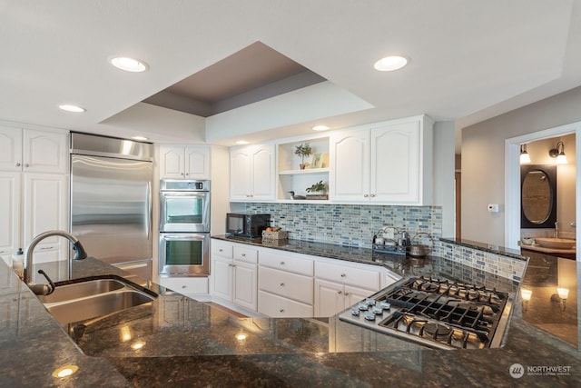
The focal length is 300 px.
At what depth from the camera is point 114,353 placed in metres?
0.85

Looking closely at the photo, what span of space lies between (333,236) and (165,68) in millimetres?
2453

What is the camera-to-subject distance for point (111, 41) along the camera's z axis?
1.34m

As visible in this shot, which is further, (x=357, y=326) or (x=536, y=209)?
(x=536, y=209)

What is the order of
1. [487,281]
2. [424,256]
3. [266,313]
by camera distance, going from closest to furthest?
[487,281], [424,256], [266,313]

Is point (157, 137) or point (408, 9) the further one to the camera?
point (157, 137)

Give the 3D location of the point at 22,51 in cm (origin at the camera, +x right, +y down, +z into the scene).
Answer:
(-131, -70, 145)

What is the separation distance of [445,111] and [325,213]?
1.65 m

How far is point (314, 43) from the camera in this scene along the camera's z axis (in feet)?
4.40

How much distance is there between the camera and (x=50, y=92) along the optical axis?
202 centimetres

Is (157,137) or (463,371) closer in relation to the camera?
(463,371)

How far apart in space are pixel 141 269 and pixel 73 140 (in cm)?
164

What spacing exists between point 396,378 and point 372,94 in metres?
1.79

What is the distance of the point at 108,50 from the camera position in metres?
1.43

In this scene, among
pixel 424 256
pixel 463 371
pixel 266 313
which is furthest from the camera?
pixel 266 313

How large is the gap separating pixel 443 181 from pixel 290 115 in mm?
1555

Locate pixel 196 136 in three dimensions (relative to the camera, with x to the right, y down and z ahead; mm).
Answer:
(-1161, -707, 3680)

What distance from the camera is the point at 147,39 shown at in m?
1.32

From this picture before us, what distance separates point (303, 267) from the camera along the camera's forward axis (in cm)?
296

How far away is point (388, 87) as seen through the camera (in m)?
1.90

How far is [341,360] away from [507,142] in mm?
3740

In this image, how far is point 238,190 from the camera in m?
3.97

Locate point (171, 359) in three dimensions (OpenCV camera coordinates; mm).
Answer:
(-292, 404, 728)
